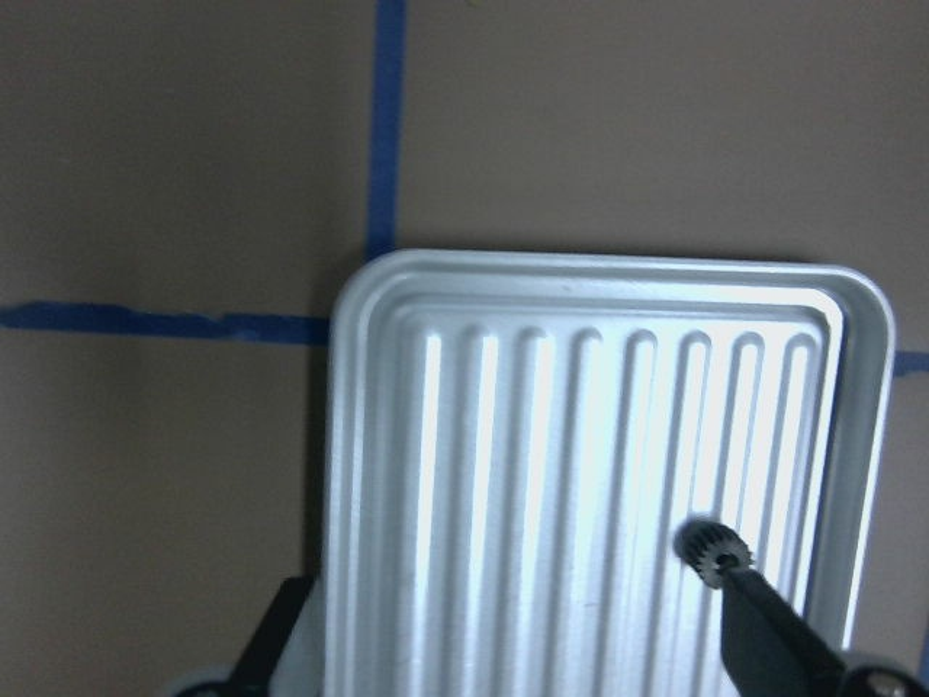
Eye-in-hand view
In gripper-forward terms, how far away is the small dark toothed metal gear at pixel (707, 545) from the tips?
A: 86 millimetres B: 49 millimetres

A: 86 millimetres

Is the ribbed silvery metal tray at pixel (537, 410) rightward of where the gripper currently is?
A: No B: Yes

B: Yes

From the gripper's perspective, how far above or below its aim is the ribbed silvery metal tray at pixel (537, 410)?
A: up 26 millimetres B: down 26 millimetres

A: up 26 millimetres

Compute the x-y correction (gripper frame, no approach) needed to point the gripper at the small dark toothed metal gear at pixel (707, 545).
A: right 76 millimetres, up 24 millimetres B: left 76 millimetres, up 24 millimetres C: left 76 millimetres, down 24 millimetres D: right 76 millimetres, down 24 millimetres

D: right 76 millimetres, down 24 millimetres

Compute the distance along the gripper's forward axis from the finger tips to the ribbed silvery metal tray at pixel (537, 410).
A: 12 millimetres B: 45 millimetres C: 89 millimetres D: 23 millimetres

C: 89 millimetres

